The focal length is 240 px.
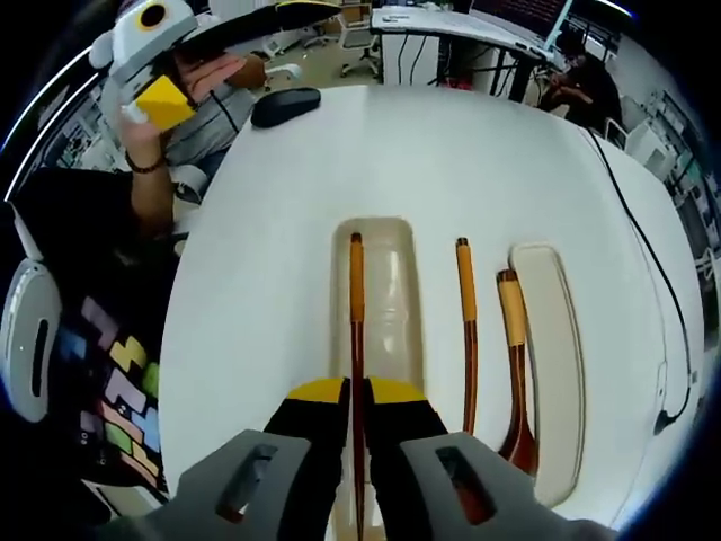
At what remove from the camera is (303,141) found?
232 millimetres

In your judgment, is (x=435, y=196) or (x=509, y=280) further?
(x=435, y=196)

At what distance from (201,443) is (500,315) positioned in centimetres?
24.8

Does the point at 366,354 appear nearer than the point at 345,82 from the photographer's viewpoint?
Yes

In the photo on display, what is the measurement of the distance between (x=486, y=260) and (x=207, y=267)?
22.7cm

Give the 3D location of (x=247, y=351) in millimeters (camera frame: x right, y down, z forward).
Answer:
(-77, 58, 148)

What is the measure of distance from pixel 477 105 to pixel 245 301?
373 mm

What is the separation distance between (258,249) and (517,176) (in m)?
0.256

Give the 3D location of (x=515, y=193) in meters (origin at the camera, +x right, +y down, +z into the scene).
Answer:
(0.150, -0.072, 0.180)

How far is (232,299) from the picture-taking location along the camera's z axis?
16.4cm

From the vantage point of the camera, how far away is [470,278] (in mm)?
151

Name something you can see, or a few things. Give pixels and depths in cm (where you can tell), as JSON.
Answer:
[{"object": "wooden spoon", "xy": [513, 338], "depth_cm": 13.0}, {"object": "cream case tray", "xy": [391, 282], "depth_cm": 15.6}, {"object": "white table", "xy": [259, 248], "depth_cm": 18.0}, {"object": "thin wooden utensil", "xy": [356, 295], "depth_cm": 14.6}, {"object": "black mouse", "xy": [285, 104], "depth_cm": 23.8}, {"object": "black cable", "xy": [644, 240]}]

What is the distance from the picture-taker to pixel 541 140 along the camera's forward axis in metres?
0.214

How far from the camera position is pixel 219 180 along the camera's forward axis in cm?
22.3

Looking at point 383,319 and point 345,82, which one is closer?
point 383,319

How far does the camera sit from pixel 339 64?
1.969 meters

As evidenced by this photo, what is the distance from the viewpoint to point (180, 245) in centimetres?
32.2

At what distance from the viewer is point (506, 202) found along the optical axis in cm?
17.7
